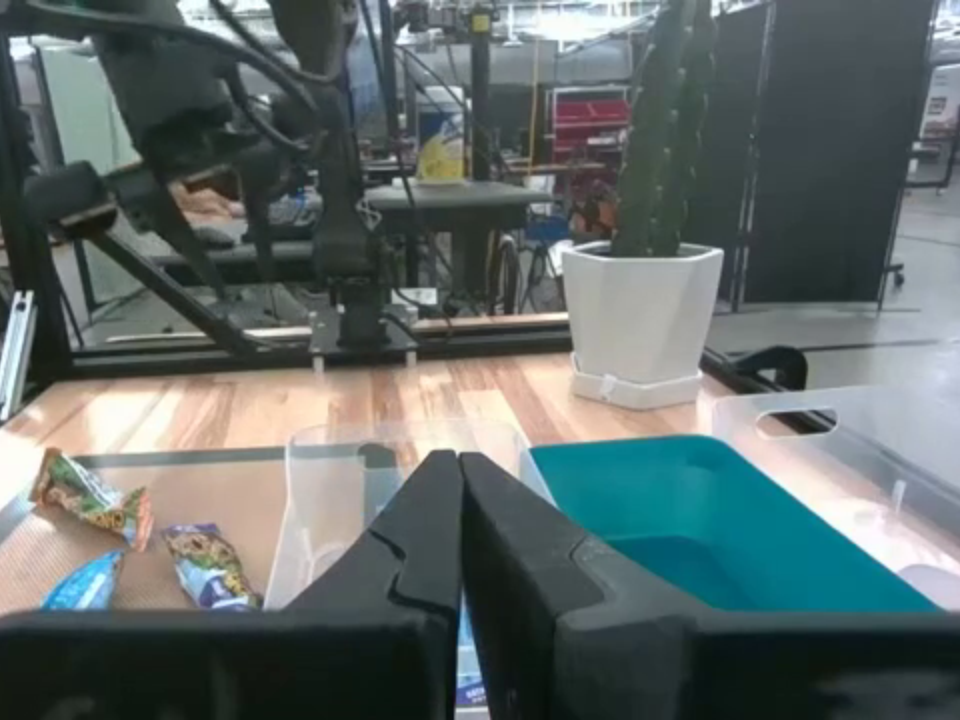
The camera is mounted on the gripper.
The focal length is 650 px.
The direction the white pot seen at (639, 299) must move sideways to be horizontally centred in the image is left.
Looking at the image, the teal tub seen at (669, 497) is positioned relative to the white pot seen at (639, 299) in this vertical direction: down.
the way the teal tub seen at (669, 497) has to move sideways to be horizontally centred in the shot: left.
